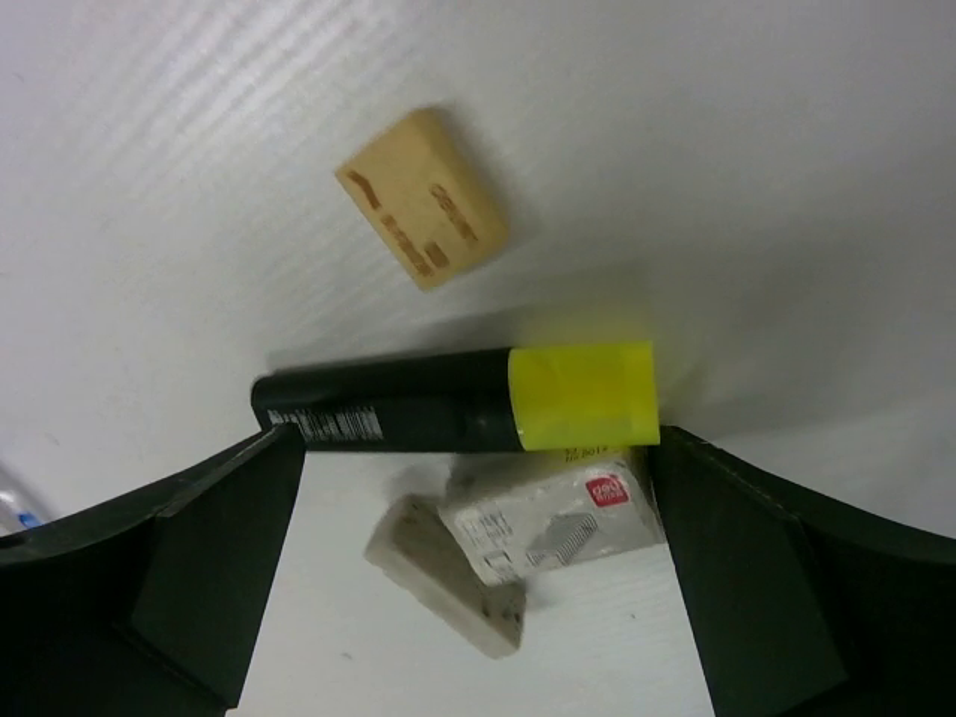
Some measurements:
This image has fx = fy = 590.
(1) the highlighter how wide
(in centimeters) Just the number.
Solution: 2.4
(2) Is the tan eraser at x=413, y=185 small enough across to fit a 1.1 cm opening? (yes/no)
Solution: No.
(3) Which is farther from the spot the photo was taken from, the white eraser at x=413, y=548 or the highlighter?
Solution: white eraser
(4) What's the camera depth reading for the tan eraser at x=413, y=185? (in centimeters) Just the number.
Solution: 11.6
